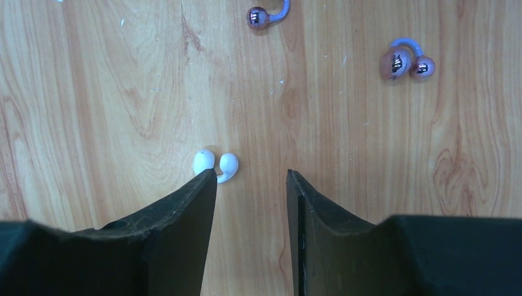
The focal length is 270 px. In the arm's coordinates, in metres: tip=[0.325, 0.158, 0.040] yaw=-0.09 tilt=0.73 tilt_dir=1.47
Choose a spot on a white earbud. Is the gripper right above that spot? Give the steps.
White earbud: at (204, 158)
Going straight down, the gripper lands at: (249, 167)
Offset right in the picture ~ -0.028 m
Offset up in the picture ~ 0.009 m
Picture right, in the arm's axes = (cos(yaw), sin(yaw)) = (cos(-0.09), sin(-0.09)) = (0.996, -0.090)
Picture up, in the arm's axes = (-sin(yaw), cos(yaw)) = (0.090, 0.996)
Move = offset right * picture right + offset up * picture up = -0.028 * (0.996, -0.090) + 0.009 * (0.090, 0.996) = (-0.027, 0.011) m
Target = tip + move = (0.325, 0.158) + (-0.027, 0.011) = (0.298, 0.169) m
Distance to move = sqrt((-0.027)**2 + 0.011**2) = 0.029 m
Lined up (within 0.02 m)? 0.029 >= 0.02, so no
